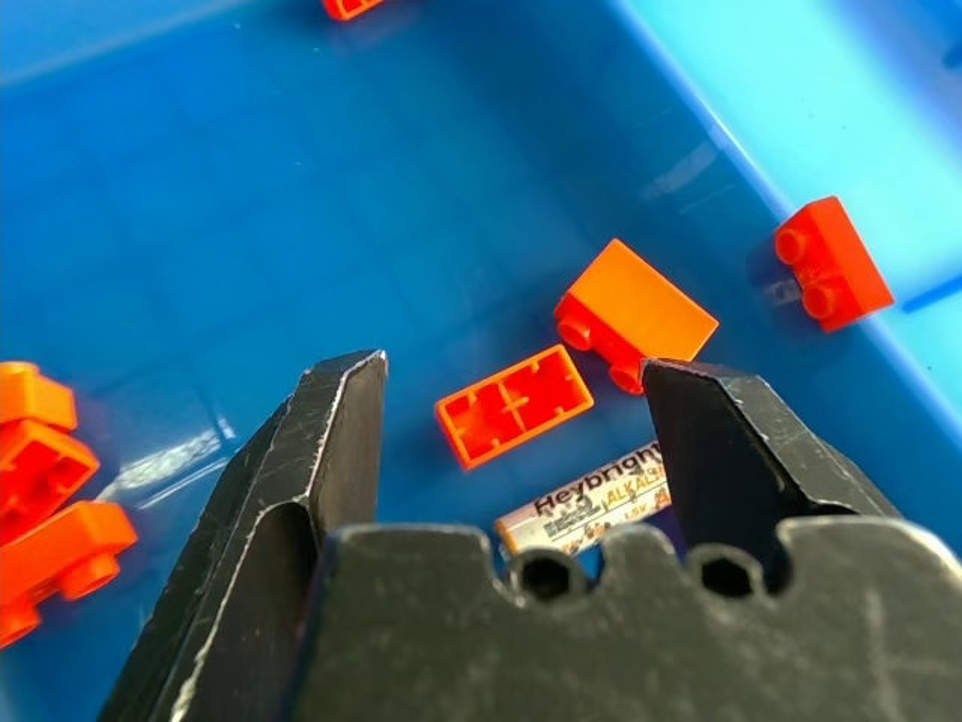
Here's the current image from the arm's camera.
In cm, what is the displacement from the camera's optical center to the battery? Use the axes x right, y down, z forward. (2.4, 4.1, 15.1)
